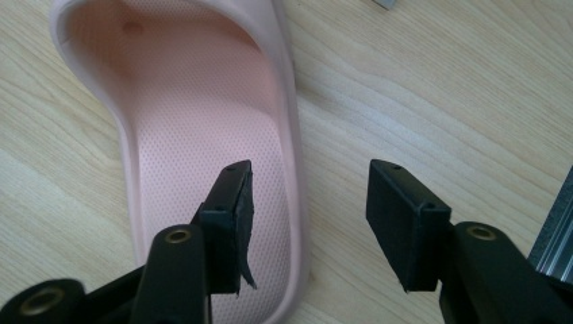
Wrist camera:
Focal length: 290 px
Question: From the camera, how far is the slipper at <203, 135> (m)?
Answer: About 0.147 metres

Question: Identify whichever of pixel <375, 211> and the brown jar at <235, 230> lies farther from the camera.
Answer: I'd need a view that shows the brown jar, and this one doesn't.

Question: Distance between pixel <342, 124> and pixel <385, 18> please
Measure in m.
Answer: About 0.079 metres

